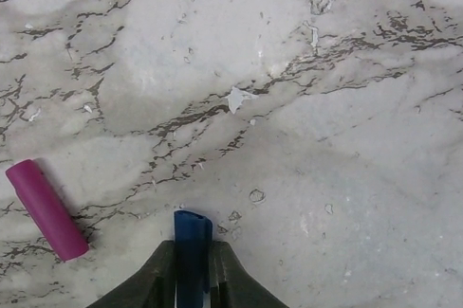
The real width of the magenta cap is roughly 0.5 inches.
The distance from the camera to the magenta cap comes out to 5.5 inches.
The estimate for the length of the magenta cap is 1.6 inches.
